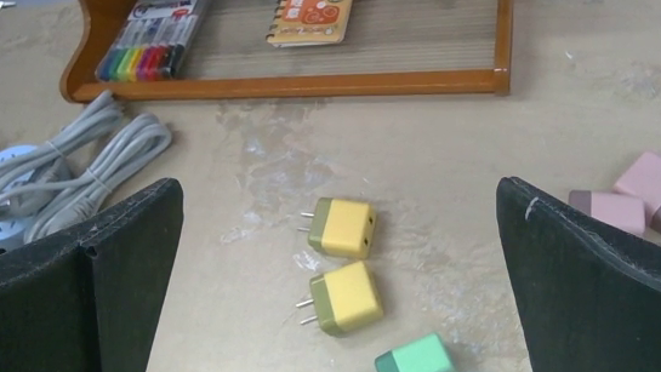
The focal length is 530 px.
Prompt: With 5.9 centimeters more along my pointing direction, would I still be short of the yellow plug @ (340, 229)?
a: No b: Yes
Response: b: Yes

Prompt: Would you need to slide right to line up with the green plug @ (415, 367)?
a: No b: Yes
Response: b: Yes

Prompt: How far ahead of the fingertips is the green plug @ (415, 367), measured along the gripper's pointing direction, in cm?
Response: 0.9 centimeters

